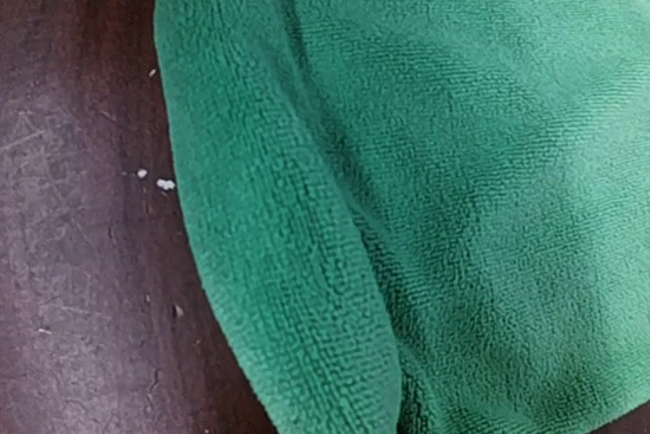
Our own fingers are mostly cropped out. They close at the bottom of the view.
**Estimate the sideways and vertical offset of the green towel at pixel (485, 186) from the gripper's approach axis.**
The gripper should go 3.3 cm to the right and 3.7 cm up.

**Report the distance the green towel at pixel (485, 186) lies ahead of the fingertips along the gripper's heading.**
4.5 cm.

